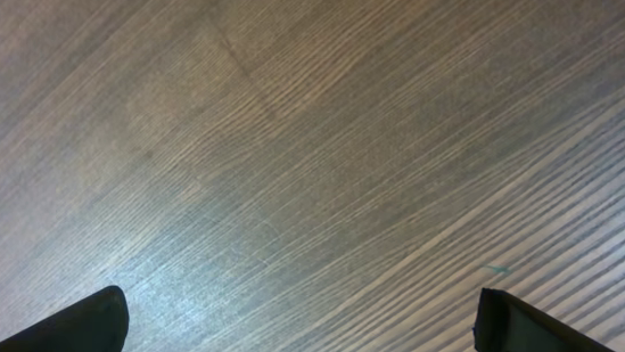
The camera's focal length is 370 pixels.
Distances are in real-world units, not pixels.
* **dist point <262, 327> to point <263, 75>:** 7.0 inches
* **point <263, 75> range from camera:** 10.3 inches
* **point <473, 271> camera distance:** 9.2 inches
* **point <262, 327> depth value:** 10.2 inches
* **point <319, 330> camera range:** 9.9 inches
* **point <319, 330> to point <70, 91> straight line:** 10.6 inches
